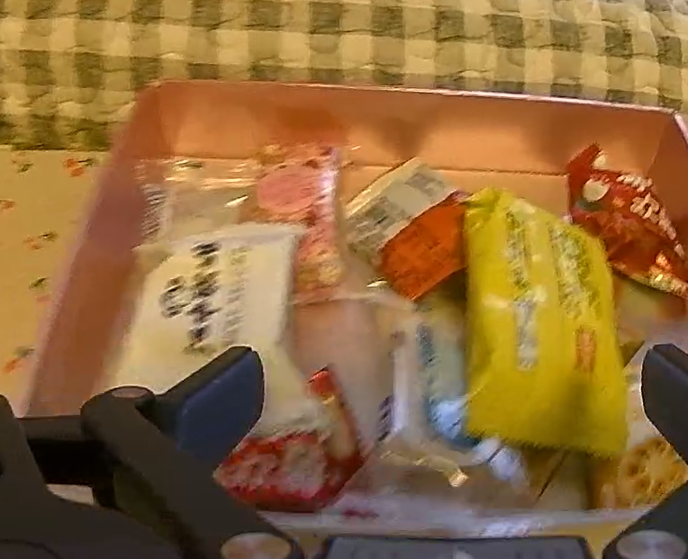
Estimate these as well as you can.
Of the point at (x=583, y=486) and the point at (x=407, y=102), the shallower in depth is the point at (x=583, y=486).
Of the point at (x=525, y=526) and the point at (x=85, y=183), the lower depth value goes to the point at (x=525, y=526).
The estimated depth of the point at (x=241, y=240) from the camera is 20.4 cm.
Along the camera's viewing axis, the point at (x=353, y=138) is 27.3 cm out.
